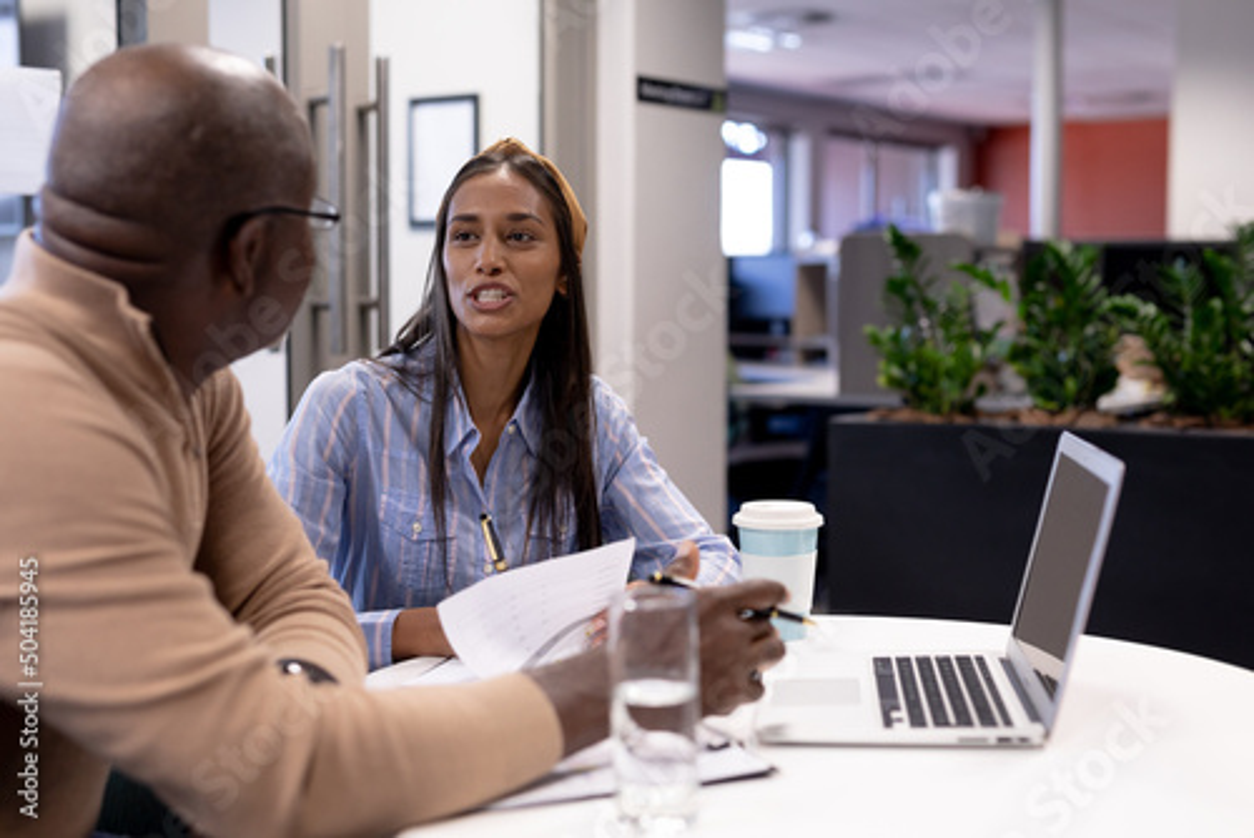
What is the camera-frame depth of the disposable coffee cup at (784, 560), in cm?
147.5
